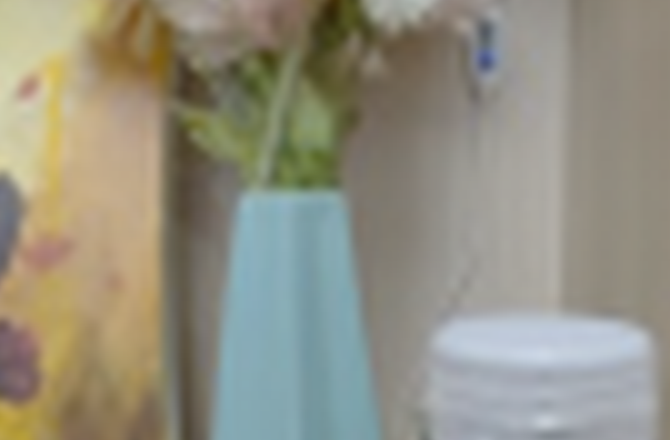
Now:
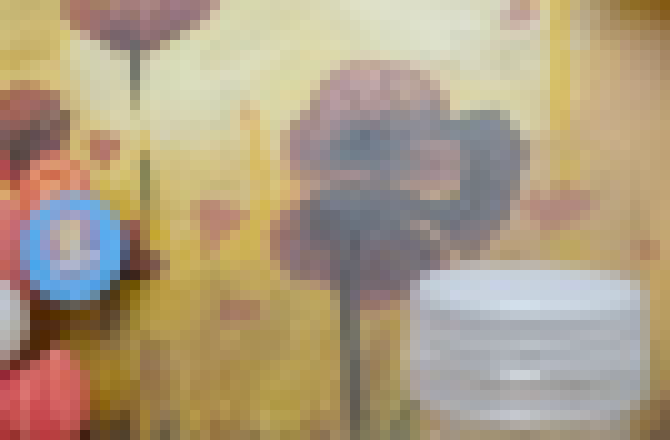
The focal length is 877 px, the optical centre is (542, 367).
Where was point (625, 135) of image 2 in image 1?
[102, 184]
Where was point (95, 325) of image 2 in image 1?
out of view
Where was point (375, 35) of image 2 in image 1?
out of view
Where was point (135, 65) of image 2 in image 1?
out of view
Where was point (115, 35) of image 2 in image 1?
out of view
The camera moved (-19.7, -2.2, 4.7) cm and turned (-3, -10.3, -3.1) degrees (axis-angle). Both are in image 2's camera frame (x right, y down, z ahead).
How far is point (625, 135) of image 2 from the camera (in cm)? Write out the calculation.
Match in image 1: (102, 184)
Lens distortion: too large to triangulate
Estimated depth ≈ 41.7 cm
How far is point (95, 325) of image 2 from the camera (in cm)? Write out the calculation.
Match in image 1: out of view, so can't triangulate
Estimated depth ≈ 41.5 cm
